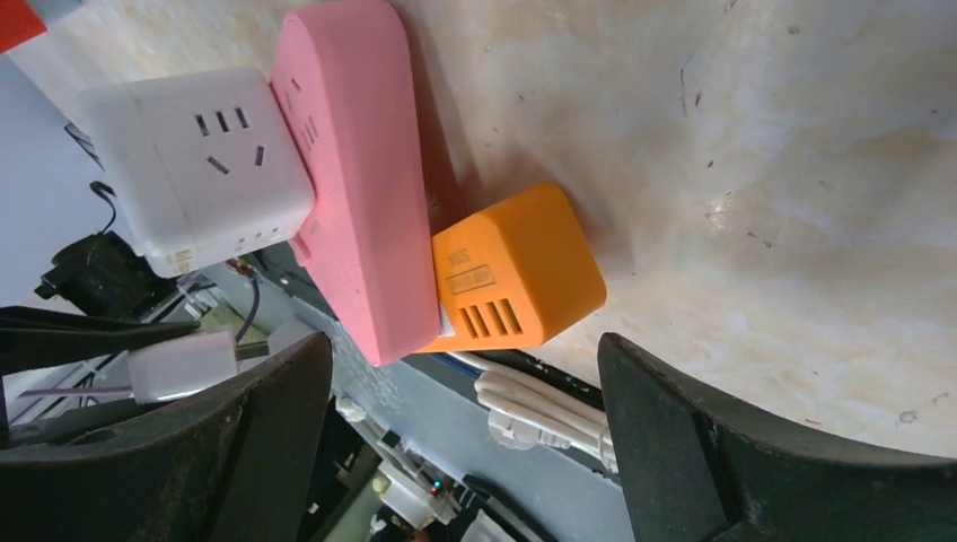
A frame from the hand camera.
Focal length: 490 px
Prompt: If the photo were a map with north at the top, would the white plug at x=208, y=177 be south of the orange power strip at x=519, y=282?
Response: no

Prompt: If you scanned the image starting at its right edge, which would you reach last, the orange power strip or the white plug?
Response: the white plug

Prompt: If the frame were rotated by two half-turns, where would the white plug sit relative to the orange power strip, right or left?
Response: left

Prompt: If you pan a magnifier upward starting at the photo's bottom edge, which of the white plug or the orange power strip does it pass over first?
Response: the orange power strip

